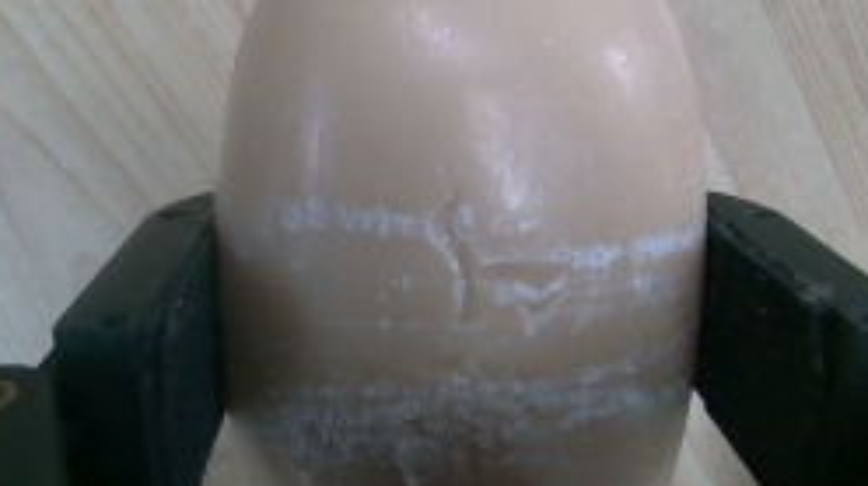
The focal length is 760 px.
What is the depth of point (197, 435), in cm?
7.8
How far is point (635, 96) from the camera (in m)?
0.07
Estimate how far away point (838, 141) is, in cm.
14.4
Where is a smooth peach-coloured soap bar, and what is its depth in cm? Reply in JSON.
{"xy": [460, 225], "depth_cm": 7.1}
